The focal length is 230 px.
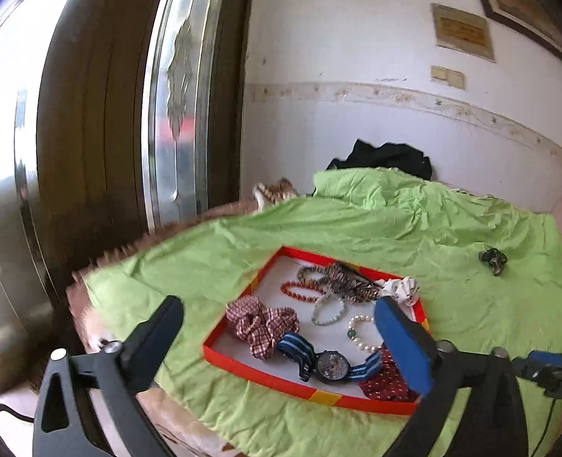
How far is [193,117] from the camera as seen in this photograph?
0.88 meters

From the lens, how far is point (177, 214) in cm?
96.6

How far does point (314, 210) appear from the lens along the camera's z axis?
67.9 cm

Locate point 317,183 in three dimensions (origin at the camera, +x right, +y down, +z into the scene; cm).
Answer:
(13.5, -16.7, 83.5)

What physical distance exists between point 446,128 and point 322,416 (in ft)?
3.60

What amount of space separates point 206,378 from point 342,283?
0.24 m

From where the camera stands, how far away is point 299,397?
0.607 feet

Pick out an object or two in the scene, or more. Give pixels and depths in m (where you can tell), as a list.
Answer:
- striped-band watch (332, 362)
- checked scrunchie (261, 323): 0.245 m
- pale bead bracelet (327, 310)
- red bead bracelet (302, 291)

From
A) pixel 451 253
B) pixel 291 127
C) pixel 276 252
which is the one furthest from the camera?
pixel 291 127

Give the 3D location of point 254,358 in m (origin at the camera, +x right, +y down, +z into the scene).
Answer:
(-0.029, 0.144, 0.226)

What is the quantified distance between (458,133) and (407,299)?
888 millimetres

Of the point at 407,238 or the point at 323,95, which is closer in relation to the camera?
the point at 407,238

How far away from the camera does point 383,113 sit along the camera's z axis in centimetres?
87.5

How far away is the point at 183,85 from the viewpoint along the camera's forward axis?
2.542 ft

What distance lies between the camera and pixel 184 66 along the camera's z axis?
2.418ft

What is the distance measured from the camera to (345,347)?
249 millimetres

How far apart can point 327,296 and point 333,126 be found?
0.91 metres

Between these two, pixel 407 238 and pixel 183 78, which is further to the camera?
pixel 183 78
